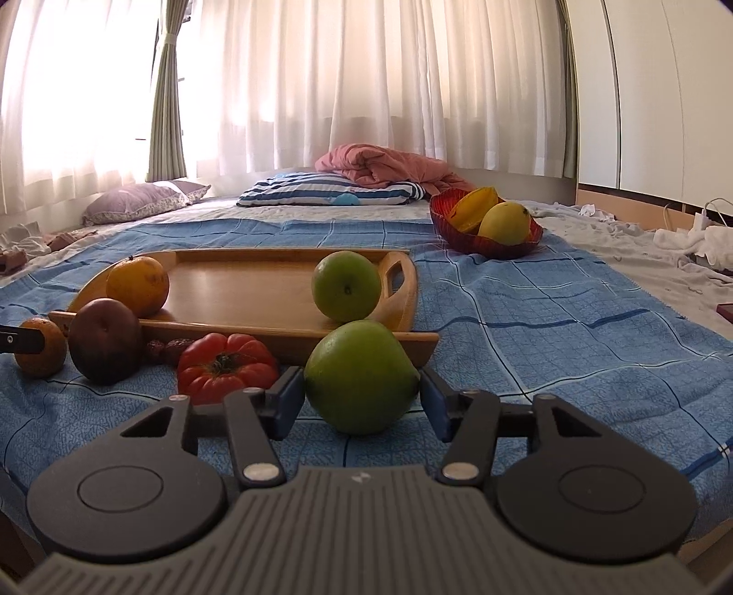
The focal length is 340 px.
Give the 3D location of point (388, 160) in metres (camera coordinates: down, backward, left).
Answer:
(-0.482, -1.194, -0.097)

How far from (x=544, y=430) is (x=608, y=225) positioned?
113.1 cm

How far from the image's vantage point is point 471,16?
1350 millimetres

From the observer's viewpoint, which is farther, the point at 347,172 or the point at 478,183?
the point at 478,183

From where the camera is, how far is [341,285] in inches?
10.30

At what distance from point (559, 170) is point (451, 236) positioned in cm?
152.2

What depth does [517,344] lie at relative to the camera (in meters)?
0.26

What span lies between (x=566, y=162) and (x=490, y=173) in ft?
1.55

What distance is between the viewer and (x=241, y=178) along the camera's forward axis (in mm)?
1749

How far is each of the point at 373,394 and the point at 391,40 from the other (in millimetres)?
1916

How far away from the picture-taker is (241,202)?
127.6cm

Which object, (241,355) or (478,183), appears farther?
(478,183)

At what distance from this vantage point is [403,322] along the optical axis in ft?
0.82

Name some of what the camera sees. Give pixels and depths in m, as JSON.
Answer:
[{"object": "pink blanket", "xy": [385, 170], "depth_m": 1.211}, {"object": "red bowl", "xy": [486, 243], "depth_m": 0.519}, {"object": "green pear-shaped fruit", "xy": [362, 375], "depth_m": 0.127}]

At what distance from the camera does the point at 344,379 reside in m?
0.13

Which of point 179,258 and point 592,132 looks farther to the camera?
point 592,132

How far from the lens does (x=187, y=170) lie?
171.1 centimetres

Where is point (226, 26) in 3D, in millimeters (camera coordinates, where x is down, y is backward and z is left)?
(-1520, -1403, 781)
